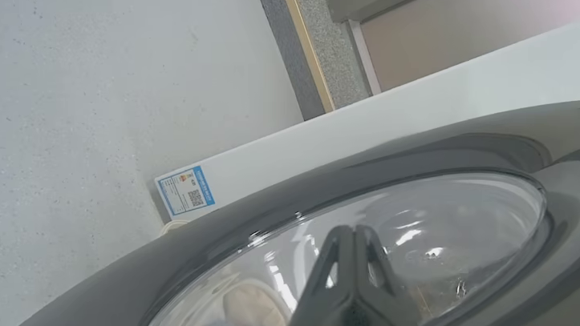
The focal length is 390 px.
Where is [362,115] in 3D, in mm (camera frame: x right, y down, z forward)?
(94, -60, 510)

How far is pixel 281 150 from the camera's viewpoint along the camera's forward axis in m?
0.58

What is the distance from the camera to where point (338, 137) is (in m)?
0.53

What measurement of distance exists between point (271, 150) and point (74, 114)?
0.37 metres

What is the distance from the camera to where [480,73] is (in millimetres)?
421

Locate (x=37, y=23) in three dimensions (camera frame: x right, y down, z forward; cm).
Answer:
(-40.8, -22.7, 73.3)

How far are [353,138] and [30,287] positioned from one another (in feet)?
1.64

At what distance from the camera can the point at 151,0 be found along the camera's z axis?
967 mm

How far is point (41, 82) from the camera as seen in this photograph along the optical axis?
0.71 meters

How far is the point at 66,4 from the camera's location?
31.05 inches

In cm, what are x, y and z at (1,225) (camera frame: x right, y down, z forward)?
(-39.2, 8.7, 60.1)

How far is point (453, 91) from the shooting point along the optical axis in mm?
439

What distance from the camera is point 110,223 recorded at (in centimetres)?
73.3

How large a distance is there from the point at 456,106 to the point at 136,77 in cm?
66.9

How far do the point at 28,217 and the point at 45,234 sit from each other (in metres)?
0.03

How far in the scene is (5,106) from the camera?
2.141 ft

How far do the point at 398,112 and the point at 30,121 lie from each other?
56.1 cm
